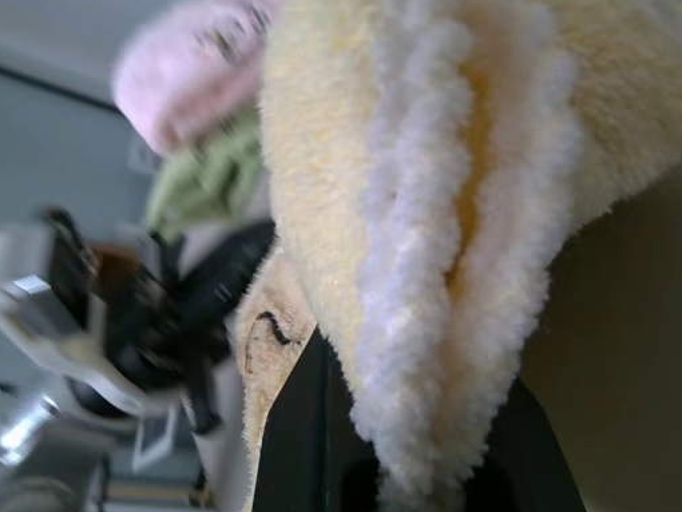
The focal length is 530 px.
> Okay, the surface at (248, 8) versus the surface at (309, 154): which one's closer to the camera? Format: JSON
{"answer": "surface at (309, 154)"}
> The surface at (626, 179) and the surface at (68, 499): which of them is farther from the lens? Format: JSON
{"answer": "surface at (68, 499)"}
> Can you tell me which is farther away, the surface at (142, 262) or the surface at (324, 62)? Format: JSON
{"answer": "surface at (142, 262)"}
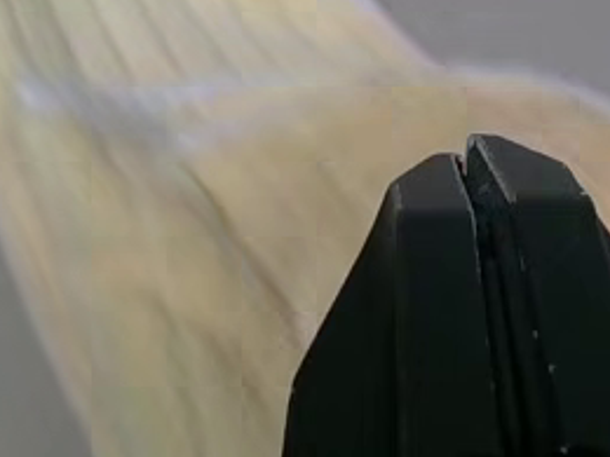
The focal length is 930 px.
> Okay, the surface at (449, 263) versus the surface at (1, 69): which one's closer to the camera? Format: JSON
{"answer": "surface at (449, 263)"}
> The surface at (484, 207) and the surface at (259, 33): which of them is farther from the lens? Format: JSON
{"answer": "surface at (259, 33)"}
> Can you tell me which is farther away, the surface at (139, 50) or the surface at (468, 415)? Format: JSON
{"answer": "surface at (139, 50)"}
